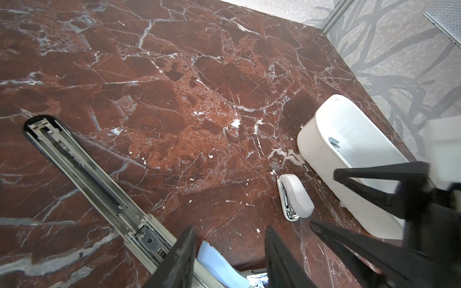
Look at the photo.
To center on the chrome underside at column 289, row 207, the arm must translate right.
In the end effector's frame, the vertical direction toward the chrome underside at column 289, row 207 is down.
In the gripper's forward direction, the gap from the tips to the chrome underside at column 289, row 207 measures 11.3 centimetres.
